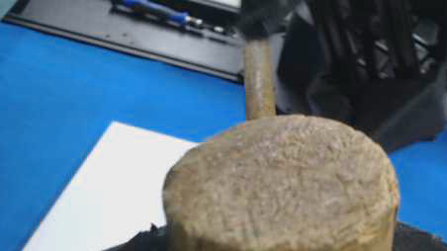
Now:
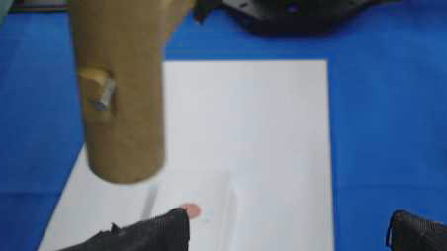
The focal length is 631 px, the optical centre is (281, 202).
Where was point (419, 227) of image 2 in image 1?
on the gripper
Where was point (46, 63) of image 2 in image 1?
[26, 98]
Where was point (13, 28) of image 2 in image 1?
[0, 42]
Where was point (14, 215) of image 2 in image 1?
out of view
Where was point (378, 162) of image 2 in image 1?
out of view
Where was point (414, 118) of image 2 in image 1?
out of view
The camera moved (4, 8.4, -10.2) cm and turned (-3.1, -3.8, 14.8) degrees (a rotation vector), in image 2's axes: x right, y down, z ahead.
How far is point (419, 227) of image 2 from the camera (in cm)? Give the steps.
Same point in image 1: it moves with the camera, so can't triangulate
Depth by eye ≈ 14.3 cm
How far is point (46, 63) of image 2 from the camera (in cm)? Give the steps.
Same point in image 1: (26, 98)
Lens distortion: small
Corrected for the turn = (26, 98) rotated by (3.1, 3.8, -14.8) degrees = (49, 128)
Disparity in y = 128 - 63 = 65 px
Pixels from centre = 128 - 202 = -74 px
Depth = (focal length × move down - pixels from centre × move ahead) / disparity = (631 × 8.4 - (-74) × (-10.2)) / 65 = (5300.4 - 754.8) / 65 = 4545.6 / 65 = 69.9 cm
